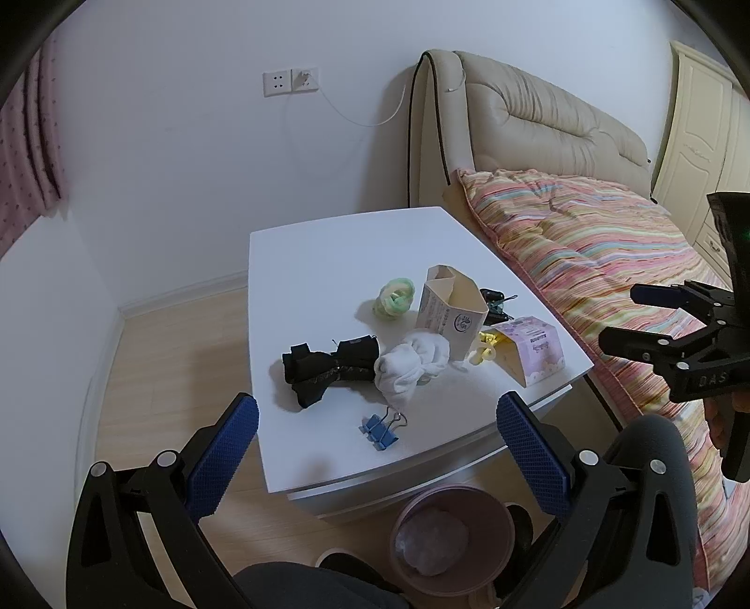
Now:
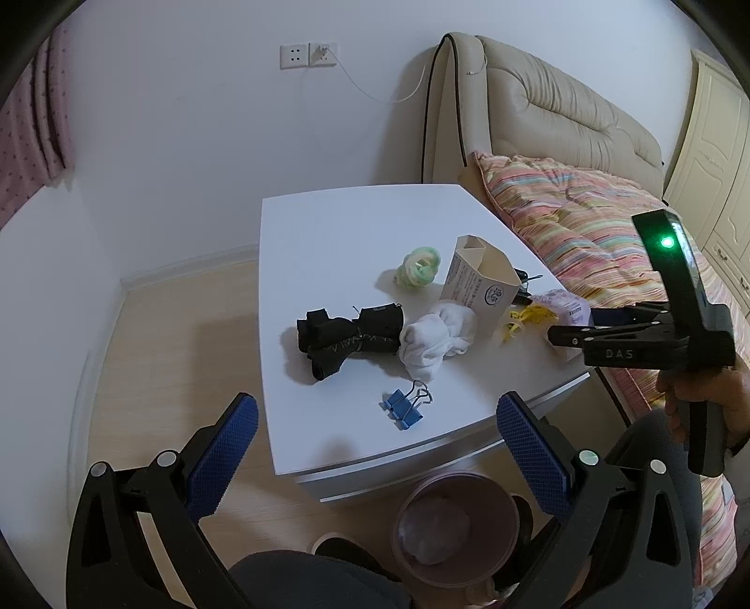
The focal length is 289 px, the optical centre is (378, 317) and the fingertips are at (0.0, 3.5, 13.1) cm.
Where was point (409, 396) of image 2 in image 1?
[385, 420]
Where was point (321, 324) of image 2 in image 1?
[302, 359]
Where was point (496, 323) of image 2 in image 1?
[468, 347]
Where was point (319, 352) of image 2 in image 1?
[300, 385]
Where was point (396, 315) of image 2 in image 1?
[371, 347]
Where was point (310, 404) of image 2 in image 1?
[297, 429]
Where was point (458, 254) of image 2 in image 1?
[428, 286]
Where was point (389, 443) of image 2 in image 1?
[370, 462]
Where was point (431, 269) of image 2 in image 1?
[406, 299]
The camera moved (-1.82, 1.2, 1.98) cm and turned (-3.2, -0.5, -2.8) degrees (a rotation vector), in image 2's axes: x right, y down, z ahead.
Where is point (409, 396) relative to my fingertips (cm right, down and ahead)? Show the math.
Same point in image 1: (385, 420)
Lens distortion: small
Without the rotation = (385, 420) rotated by (3.2, 0.5, 2.8) degrees = (383, 402)
Shift in x = 383 − 409 = -26 px
Pixels from centre = 383 − 378 = 5 px
Depth = (focal length × move right − pixels from centre × move ahead) / shift = (289 × (-1.82) − 5 × 1.98) / (-26) = (-525.98 − 9.9) / (-26) = -535.88 / (-26) = 20.6 cm
Right of the camera ≈ 2.3 cm
Down from the camera ≈ 5.9 cm
From the fingertips = (right, down, depth) − fingertips = (2.3, 5.9, 20.6) − (0.0, 3.5, 13.1) = (2.3, 2.4, 7.5) cm
Between the fingers? no
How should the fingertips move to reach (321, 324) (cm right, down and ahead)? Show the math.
Same point in image 1: (302, 359)
Lens distortion: too large to triangulate
Depth ≈ 19.6 cm
Right of the camera = (x − centre x) × depth / focal length = (321 − 378) × 19.6 / 289 = -3.9 cm
Down from the camera = (y − centre y) × depth / focal length = (324 − 317) × 19.6 / 289 = 0.5 cm
From the fingertips = (right, down, depth) − fingertips = (-3.9, 0.5, 19.6) − (0.0, 3.5, 13.1) = (-3.9, -3.0, 6.5) cm
Between the fingers? no
